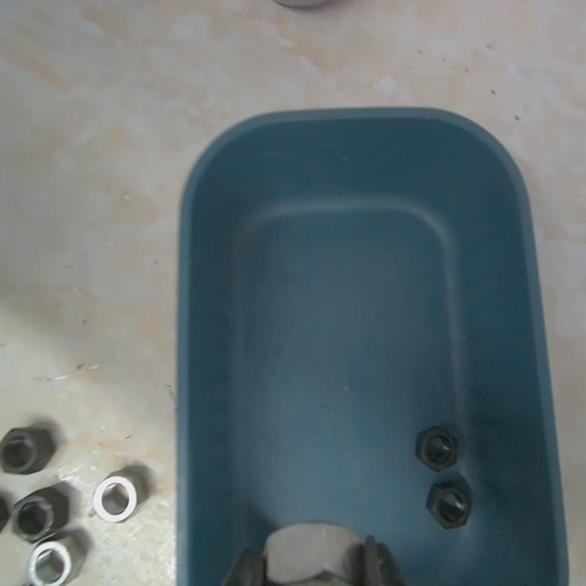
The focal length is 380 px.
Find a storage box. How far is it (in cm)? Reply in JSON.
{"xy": [202, 330], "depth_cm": 18.2}
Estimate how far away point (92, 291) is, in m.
0.24
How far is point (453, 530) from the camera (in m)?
0.22
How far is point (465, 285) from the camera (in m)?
0.23
